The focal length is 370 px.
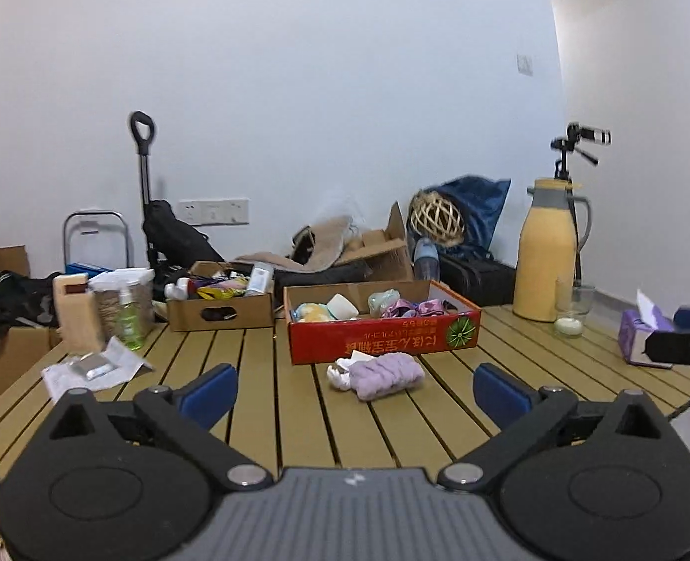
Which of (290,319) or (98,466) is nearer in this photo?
(98,466)

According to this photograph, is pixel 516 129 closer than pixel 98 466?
No

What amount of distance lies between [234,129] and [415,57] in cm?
73.3

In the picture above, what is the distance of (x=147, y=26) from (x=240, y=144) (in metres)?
0.65

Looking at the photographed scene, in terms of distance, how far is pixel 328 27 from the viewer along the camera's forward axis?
3.731ft

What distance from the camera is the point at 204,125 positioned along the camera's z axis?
1.15 m

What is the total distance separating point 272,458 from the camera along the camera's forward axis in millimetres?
350

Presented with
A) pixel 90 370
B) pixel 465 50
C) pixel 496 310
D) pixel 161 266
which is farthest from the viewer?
pixel 465 50

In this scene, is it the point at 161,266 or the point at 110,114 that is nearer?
the point at 161,266

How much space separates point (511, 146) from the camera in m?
1.36

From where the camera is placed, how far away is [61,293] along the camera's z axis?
0.51 m

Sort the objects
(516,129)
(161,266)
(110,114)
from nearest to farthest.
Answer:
(161,266) < (110,114) < (516,129)

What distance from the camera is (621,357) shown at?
519 millimetres

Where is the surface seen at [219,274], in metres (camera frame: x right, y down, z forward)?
(-0.334, -0.017, 0.948)

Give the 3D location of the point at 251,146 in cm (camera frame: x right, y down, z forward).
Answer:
(-32.7, -46.2, 119.6)

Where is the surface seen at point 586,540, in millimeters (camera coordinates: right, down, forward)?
(35, 39, 36)

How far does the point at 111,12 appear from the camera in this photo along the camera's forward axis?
93.9cm

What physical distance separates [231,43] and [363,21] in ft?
1.63

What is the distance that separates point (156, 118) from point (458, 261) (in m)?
1.12

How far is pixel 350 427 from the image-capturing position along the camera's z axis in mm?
407

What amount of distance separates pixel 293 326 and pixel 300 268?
1.134 ft

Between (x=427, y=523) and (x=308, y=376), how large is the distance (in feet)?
1.64

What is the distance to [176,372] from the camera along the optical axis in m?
0.52
